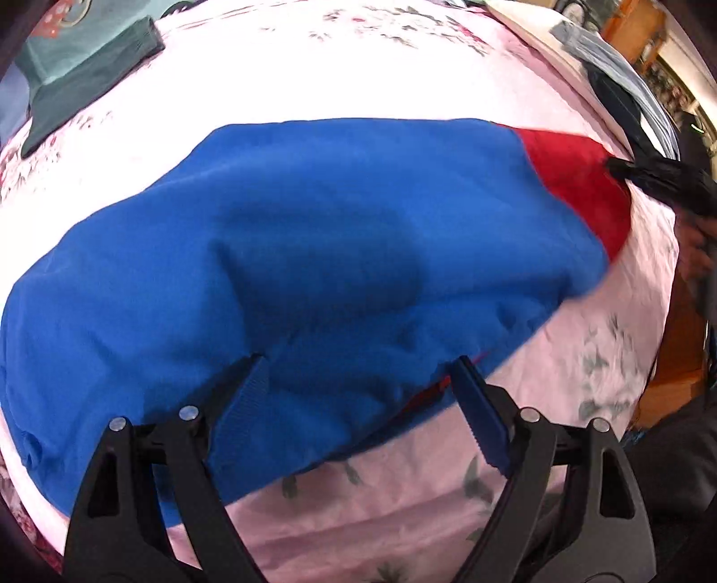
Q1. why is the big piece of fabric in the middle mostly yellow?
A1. it's not yellow, the big piece of fabric is mostly blue.

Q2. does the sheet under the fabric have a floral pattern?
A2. yes, it does

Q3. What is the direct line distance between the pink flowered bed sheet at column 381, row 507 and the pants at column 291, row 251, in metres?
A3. The pink flowered bed sheet at column 381, row 507 and the pants at column 291, row 251 sit about 0.129 metres from each other.

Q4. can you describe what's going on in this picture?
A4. a gripper is reaching toward a big piece of blue fabric with a red section, spread out on a pale pink floral sheet. another dark gripper seems to be at the red end on the right. more folded cloth sits around the edges of the sheet.

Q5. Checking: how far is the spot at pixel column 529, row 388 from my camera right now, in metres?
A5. The image puts the spot at pixel column 529, row 388 at a depth of 0.129 metres.

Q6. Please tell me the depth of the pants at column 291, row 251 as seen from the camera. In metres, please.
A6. The distance between the camera and the pants at column 291, row 251 comes out to 0.115 metres.

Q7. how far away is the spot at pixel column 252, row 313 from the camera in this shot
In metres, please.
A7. Along the camera's viewing axis, the spot at pixel column 252, row 313 is 0.114 metres out.

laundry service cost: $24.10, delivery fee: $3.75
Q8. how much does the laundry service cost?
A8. $24.10

